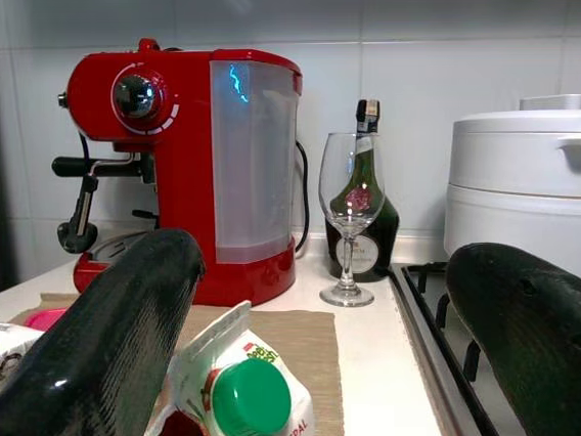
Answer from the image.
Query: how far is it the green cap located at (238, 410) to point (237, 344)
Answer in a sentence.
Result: The green cap located at (238, 410) and point (237, 344) are 3.6 cm apart.
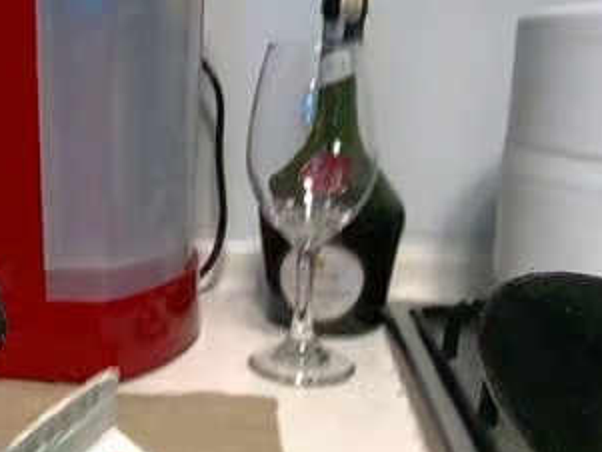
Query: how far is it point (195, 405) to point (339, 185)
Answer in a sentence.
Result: Point (195, 405) and point (339, 185) are 15.3 cm apart.
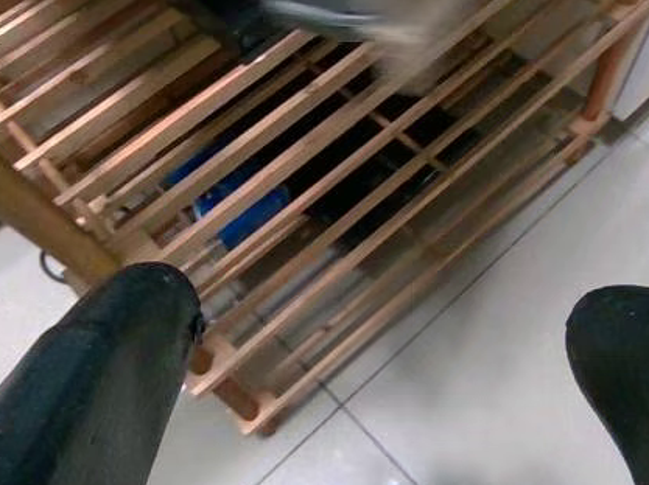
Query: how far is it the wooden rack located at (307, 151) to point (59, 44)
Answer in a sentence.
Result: The wooden rack located at (307, 151) and point (59, 44) are 23.2 cm apart.
